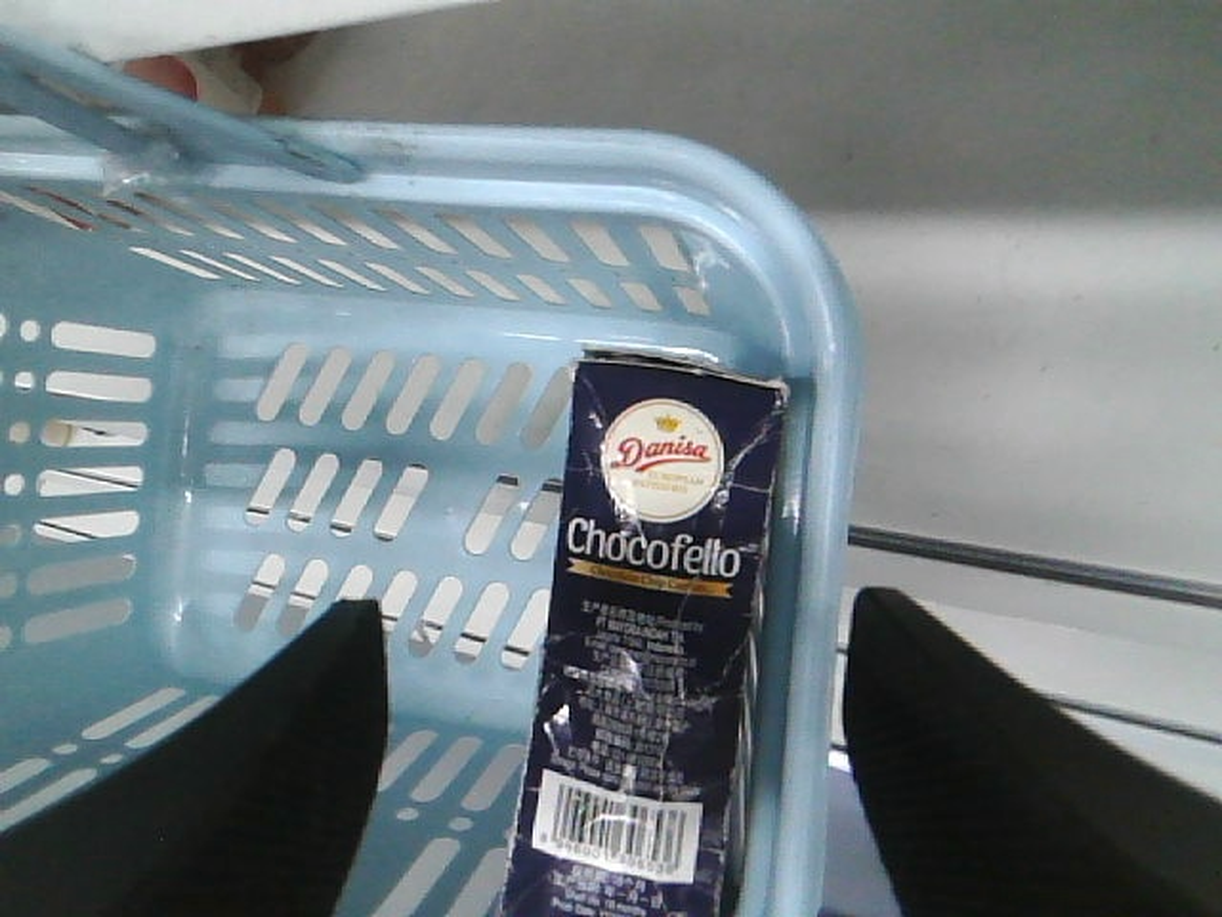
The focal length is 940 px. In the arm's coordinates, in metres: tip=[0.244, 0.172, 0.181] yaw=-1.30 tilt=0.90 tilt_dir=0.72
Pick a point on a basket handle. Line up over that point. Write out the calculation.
Basket handle: pixel (52, 85)
Spot straight below the gripper: (785, 729)
Gap right in the image ≈ -0.105 m
Gap up in the image ≈ 0.112 m
Image right, in the arm's axes = (cos(yaw), sin(yaw)) = (cos(-1.30), sin(-1.30)) = (0.267, -0.964)
Image up, in the arm's axes = (-sin(yaw), cos(yaw)) = (0.964, 0.267)
Move = gap right * image right + gap up * image up = -0.105 * (0.267, -0.964) + 0.112 * (0.964, 0.267) = (0.080, 0.131) m
New position = tip + move = (0.244, 0.172) + (0.080, 0.131) = (0.324, 0.303) m
Distance to move = sqrt(0.080^2 + 0.131^2) = 0.153 m
Lined up already (within 0.02 m)? 0.153 >= 0.02, so no
